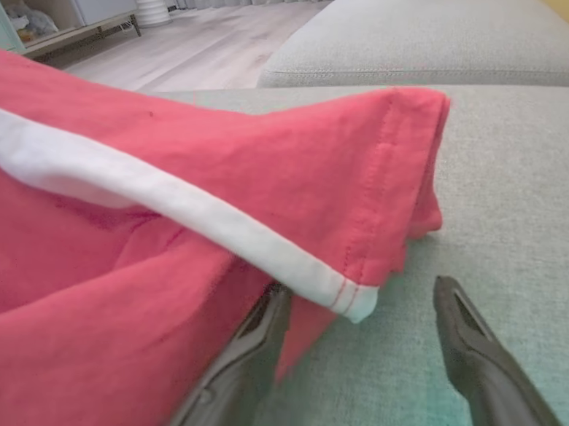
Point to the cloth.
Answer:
(72, 261)

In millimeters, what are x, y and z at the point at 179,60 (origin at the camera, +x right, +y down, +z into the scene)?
(-564, -843, 2259)

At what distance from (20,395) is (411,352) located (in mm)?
107

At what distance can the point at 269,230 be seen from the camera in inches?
3.94

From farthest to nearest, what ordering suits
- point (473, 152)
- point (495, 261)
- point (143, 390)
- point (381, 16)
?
point (381, 16) → point (473, 152) → point (495, 261) → point (143, 390)

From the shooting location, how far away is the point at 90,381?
0.079 metres

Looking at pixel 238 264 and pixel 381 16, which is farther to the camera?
pixel 381 16

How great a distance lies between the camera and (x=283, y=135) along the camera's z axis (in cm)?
11.5

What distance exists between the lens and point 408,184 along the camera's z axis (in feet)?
0.374

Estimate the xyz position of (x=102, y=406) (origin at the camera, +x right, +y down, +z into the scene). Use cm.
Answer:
(-3.8, 4.1, 7.8)

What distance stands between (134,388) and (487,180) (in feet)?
0.608

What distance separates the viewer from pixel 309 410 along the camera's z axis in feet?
0.373

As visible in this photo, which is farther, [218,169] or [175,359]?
[218,169]

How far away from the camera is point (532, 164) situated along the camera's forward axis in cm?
19.0

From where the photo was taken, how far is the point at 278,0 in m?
3.584

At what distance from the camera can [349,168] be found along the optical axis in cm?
11.6

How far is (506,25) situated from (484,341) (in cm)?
67.3

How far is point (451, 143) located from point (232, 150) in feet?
0.544
